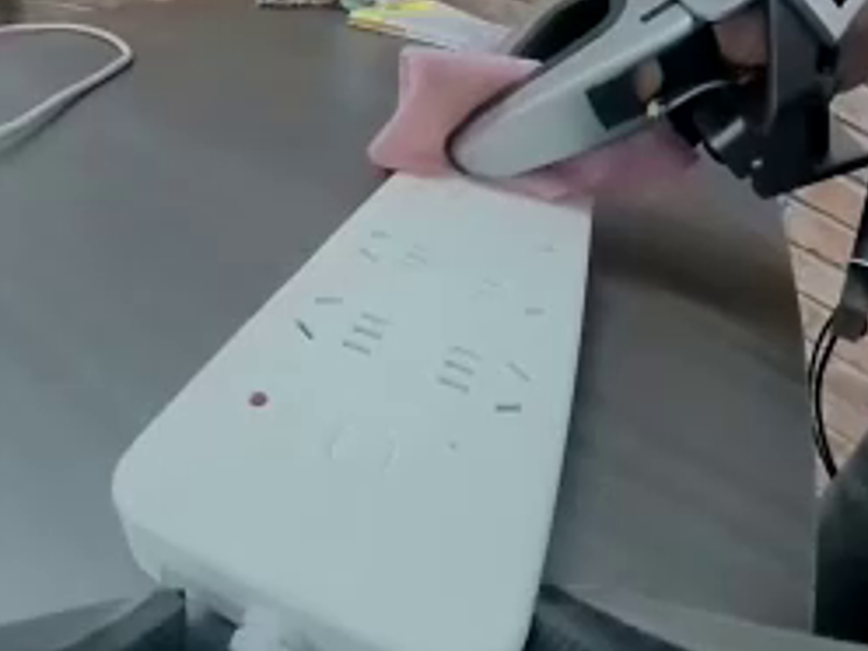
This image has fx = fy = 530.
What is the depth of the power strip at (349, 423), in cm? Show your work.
Real size ≈ 8.3 cm
Edges: (188, 387), (556, 471)
Size in the image = √((556 - 188)² + (471 - 387)²) = 377 px
Distance from the camera = focal length × real size / size in the image = 530 × 8.3 / 377 = 11.7 cm
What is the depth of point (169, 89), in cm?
35.8
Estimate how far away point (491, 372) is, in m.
0.131
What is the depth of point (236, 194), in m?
0.246
